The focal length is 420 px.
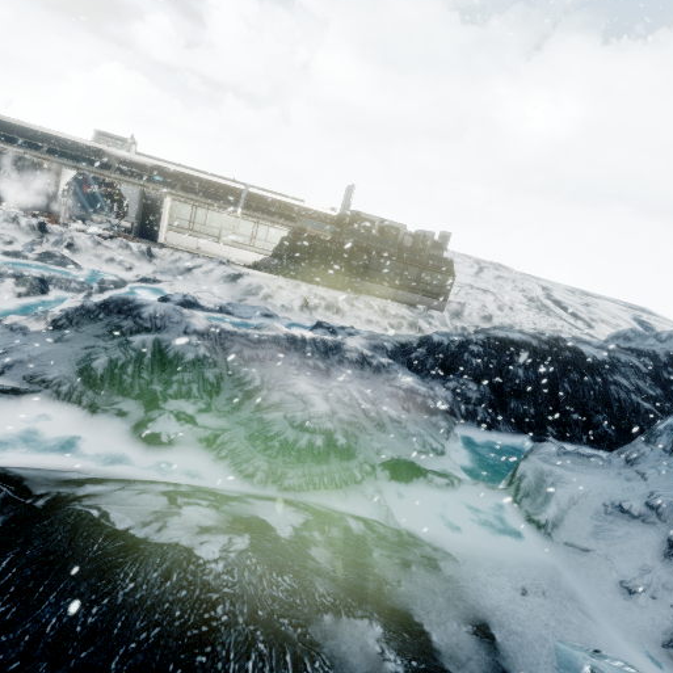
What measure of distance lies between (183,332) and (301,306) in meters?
11.0

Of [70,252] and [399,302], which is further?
[399,302]

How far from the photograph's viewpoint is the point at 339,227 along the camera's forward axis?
26841 millimetres

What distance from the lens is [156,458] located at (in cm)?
761

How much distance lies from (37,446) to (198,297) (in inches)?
457

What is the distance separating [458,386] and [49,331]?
1216cm

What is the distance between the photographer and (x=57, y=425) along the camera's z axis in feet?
25.5

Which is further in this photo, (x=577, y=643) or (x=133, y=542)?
(x=577, y=643)

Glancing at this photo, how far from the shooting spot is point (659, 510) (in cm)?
827

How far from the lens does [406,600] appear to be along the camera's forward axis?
541cm

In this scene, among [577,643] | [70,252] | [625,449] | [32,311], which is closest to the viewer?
[577,643]

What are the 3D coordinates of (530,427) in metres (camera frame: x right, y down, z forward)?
(6.41, 2.99, 13.91)

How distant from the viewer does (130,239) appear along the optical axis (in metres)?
22.7

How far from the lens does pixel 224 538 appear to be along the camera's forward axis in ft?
15.0

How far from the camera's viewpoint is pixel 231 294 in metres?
20.6

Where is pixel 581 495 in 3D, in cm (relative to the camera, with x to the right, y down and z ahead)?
(539, 349, 925)

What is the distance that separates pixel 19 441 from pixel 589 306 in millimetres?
54922

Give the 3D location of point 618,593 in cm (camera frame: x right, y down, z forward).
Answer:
(482, 440, 720)

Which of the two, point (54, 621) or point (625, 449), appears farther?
point (625, 449)

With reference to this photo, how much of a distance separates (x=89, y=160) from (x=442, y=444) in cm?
3037

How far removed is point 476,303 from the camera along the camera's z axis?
35.0 metres

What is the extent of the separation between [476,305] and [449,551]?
2987 centimetres

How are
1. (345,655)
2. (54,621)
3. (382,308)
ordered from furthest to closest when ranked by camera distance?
(382,308), (345,655), (54,621)
